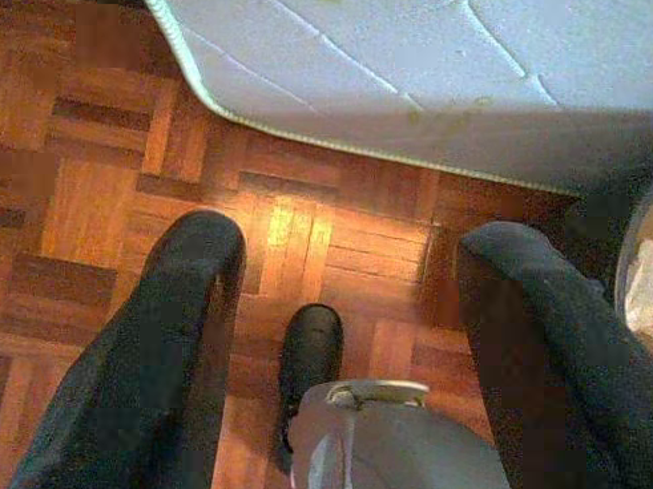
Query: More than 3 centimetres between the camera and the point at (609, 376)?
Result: yes
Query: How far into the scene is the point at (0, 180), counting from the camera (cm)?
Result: The camera is 64.6 centimetres from the point at (0, 180).
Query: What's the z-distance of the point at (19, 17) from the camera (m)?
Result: Around 0.656 metres.
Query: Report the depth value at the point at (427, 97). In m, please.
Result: Roughly 0.446 metres from the viewpoint.
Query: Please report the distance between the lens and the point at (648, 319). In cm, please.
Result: Roughly 52.1 centimetres from the viewpoint.
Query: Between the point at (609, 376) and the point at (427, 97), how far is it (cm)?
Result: Somewhere around 41.0 centimetres.
